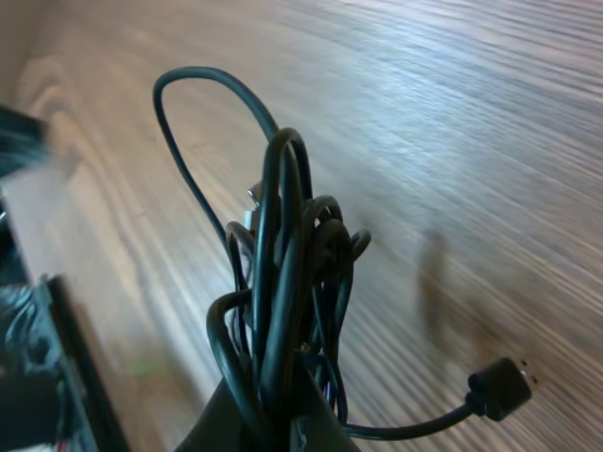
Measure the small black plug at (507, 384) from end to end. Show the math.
Real size ≈ 2.6 cm
Edge pixels: (471, 407), (528, 371)
Size in the image = sqrt((528 - 471)^2 + (407 - 371)^2) = 67 px
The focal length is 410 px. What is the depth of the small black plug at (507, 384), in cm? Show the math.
Distance from the camera = focal length * real size / size in the image = 410 * 2.6 / 67 = 15.9 cm
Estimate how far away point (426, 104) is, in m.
0.199
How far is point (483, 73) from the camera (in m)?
0.184
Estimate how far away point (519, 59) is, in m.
0.175
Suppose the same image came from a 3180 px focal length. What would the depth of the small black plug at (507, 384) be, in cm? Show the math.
Distance from the camera = focal length * real size / size in the image = 3180 * 2.6 / 67 = 123.4 cm
